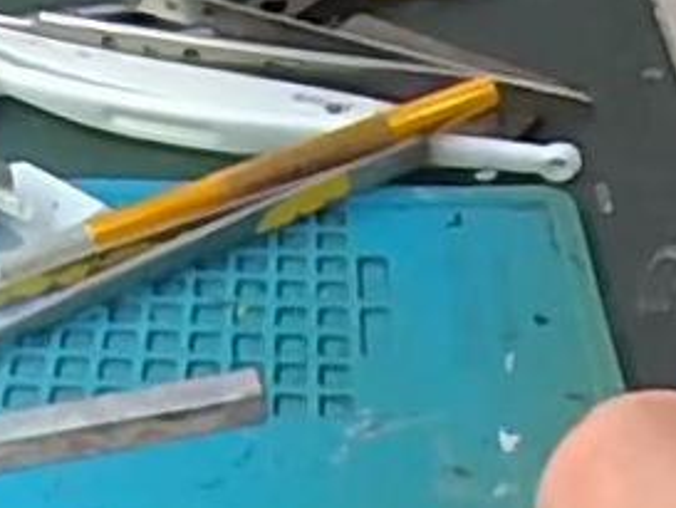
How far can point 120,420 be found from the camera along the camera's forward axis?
0.824ft

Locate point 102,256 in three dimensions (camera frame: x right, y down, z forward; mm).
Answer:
(-45, 1, 278)

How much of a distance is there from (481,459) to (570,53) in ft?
0.47

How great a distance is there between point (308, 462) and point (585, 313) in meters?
0.07

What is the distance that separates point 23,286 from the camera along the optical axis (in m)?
0.27

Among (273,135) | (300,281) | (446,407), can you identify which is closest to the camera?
(446,407)

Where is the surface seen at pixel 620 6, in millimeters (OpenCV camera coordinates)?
(72, -64, 378)

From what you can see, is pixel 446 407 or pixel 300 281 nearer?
pixel 446 407

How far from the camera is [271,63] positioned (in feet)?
1.10

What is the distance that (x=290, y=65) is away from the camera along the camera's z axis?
13.14 inches

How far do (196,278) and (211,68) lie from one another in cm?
7.3

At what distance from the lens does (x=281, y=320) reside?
0.28 metres

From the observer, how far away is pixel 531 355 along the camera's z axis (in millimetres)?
270

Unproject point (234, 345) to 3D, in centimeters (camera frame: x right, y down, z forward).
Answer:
(-1.9, 1.7, 26.9)

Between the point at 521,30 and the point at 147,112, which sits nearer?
the point at 147,112

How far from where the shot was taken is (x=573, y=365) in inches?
10.48

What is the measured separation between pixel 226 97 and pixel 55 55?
4.2cm

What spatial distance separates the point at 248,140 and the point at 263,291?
0.156ft

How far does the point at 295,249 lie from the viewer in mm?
292

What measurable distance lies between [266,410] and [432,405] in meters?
0.03

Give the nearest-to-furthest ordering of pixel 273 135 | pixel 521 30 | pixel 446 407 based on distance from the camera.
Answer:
pixel 446 407, pixel 273 135, pixel 521 30

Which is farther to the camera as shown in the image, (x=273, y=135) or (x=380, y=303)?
(x=273, y=135)

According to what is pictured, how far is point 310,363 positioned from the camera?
26.7 cm
